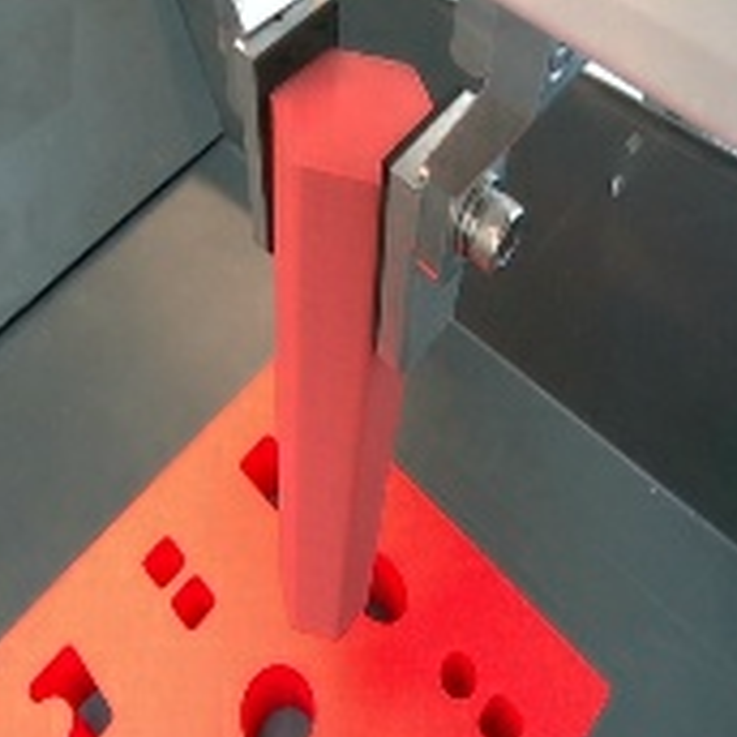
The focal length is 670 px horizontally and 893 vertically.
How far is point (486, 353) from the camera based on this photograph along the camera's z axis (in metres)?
0.481

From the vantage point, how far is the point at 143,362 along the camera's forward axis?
1.550ft

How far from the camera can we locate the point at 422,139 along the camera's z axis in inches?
4.87

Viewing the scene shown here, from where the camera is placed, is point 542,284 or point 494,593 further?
point 542,284

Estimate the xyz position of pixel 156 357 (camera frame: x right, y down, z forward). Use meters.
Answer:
(-0.154, -0.006, 0.475)

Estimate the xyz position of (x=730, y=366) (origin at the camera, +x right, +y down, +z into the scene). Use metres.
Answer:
(0.183, 0.000, 0.354)

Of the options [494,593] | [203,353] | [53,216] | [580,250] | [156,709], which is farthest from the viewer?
[53,216]

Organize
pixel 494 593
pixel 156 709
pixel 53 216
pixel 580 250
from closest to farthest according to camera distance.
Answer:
pixel 156 709
pixel 494 593
pixel 580 250
pixel 53 216

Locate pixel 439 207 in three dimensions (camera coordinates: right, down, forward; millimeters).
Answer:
(12, -21, 118)

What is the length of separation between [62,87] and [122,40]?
5.7 cm

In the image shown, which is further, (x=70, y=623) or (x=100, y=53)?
(x=100, y=53)

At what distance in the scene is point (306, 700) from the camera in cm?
33.5

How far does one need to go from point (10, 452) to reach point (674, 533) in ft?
1.414

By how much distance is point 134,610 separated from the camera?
0.331 meters

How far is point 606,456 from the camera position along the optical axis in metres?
0.443

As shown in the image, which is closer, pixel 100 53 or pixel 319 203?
pixel 319 203

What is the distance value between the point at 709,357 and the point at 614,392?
66 mm

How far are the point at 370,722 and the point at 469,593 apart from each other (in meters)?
0.071

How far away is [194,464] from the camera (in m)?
0.374

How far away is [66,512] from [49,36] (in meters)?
0.281

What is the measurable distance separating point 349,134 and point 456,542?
0.827 ft

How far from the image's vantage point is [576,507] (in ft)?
1.394

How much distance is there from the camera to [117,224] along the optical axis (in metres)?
0.540
